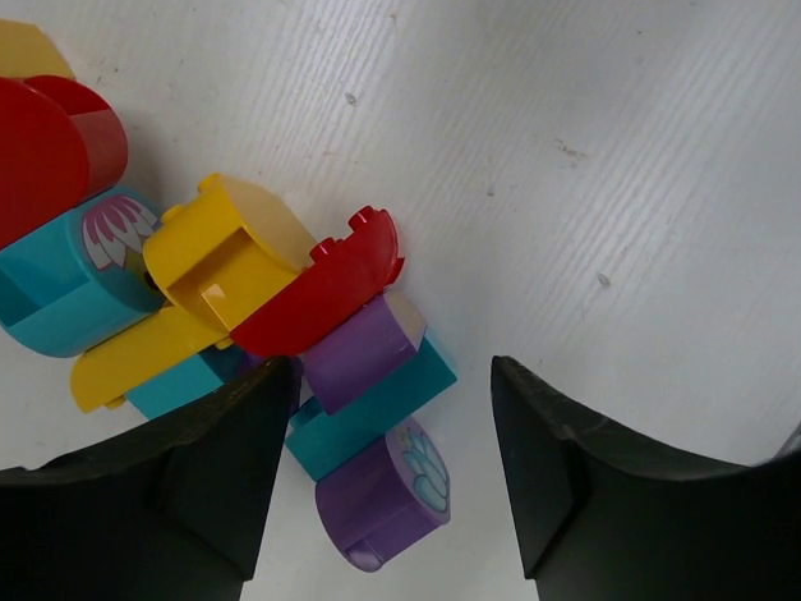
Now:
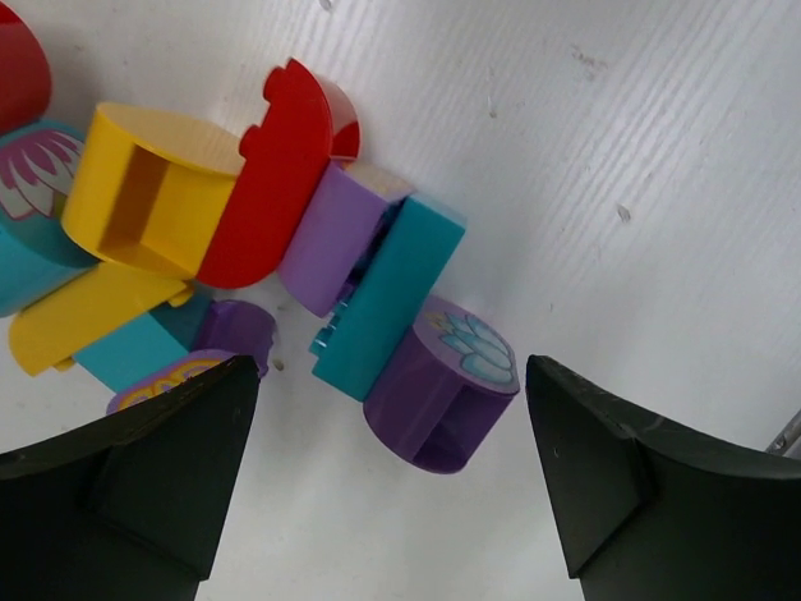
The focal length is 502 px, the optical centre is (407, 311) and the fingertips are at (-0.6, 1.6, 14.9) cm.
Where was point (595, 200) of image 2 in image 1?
[579, 268]
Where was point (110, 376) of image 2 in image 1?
[155, 412]
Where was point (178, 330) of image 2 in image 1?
[220, 369]
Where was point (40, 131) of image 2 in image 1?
[114, 195]
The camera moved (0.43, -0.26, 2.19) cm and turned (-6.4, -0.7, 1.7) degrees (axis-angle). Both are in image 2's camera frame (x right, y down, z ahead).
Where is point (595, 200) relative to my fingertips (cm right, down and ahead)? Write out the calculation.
Same point in image 1: (579, 268)
Lens distortion: small
Corrected for the turn = (579, 268) rotated by (6.4, 0.7, -1.7) degrees = (587, 205)
Disparity in x = 587 - 595 = -8 px, too small to triangulate
Depth by eye ≈ 17.8 cm
Right of the camera = (x - centre x) * depth / focal length = (595 - 407) * 17.8 / 502 = 6.7 cm
Down from the camera = (y - centre y) * depth / focal length = (200 - 311) * 17.8 / 502 = -3.9 cm
From the fingertips = (right, down, depth) - fingertips = (6.7, -3.9, 17.8) - (-0.6, 1.6, 14.9) = (7.3, -5.5, 2.9) cm
Would the fingertips close on that exact spot? no
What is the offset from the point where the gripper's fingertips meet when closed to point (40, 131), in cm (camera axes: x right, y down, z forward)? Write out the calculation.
Same point in image 1: (114, 195)
Lens distortion: small
Corrected for the turn = (114, 195) rotated by (6.4, 0.7, -1.7) degrees = (109, 144)
Disparity in x = 109 - 40 = 69 px
Pixels from centre = 109 - 407 = -298 px
Depth = (focal length * move right - pixels from centre * move ahead) / disparity = (502 * 0.43 - (-298) * 2.19) / 69 = (215.86 - (-652.62)) / 69 = 868.48 / 69 = 12.6 cm
Right of the camera ≈ -9.4 cm
Down from the camera ≈ -4.6 cm
From the fingertips = (right, down, depth) - fingertips = (-9.4, -4.6, 12.6) - (-0.6, 1.6, 14.9) = (-8.8, -6.2, -2.3) cm
Would the fingertips close on that exact spot? no
